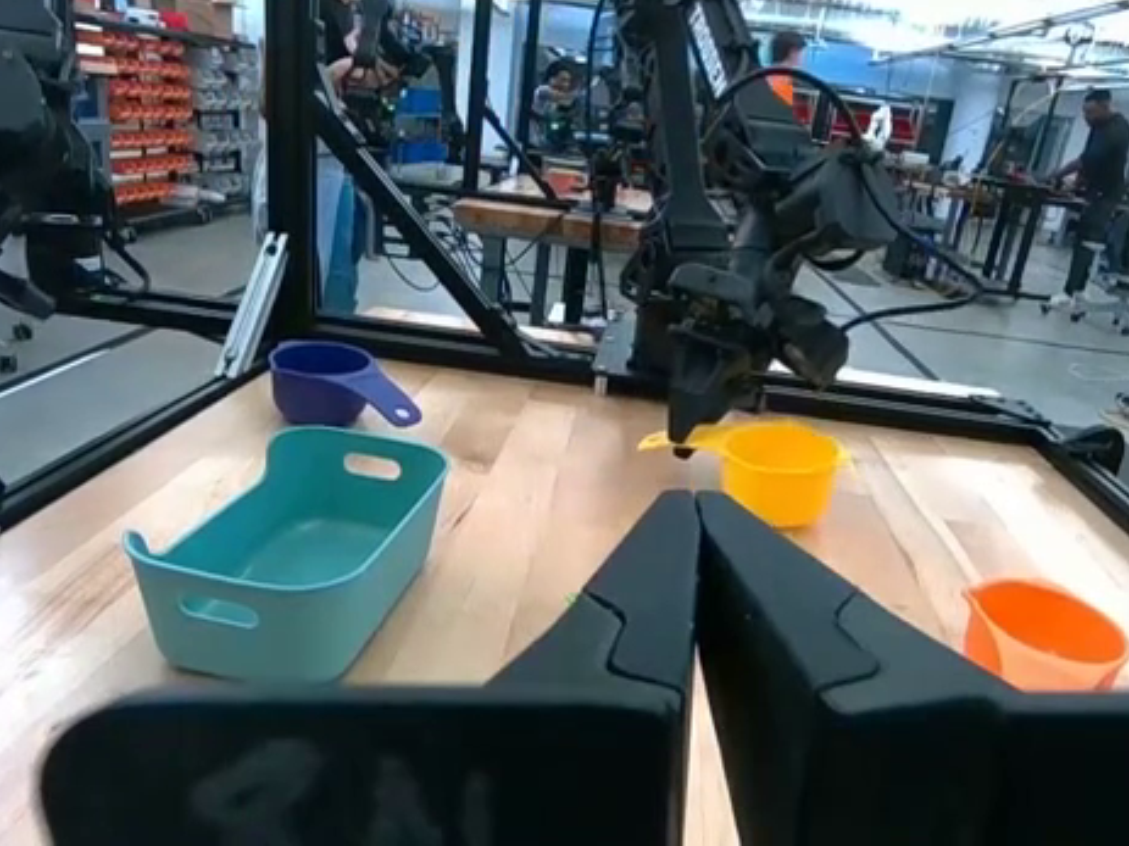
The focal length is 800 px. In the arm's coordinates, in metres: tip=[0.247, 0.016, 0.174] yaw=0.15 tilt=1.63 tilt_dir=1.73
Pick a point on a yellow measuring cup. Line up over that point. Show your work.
Yellow measuring cup: pixel (781, 474)
Spot straight below the gripper: below the picture
Error right in the picture: about 0.114 m
Error up in the picture: about 0.380 m
Picture right, in the arm's axes = (cos(yaw), sin(yaw)) = (cos(0.15), sin(0.15)) = (0.989, 0.149)
Picture up, in the arm's axes = (-sin(yaw), cos(yaw)) = (-0.149, 0.989)
Move = error right * picture right + error up * picture up = 0.114 * (0.989, 0.149) + 0.380 * (-0.149, 0.989) = (0.056, 0.393) m
Target = tip + move = (0.247, 0.016) + (0.056, 0.393) = (0.303, 0.409) m
Distance to move = sqrt(0.056^2 + 0.393^2) = 0.397 m
Lined up to begin with (within 0.02 m)? 0.397 >= 0.02, so no
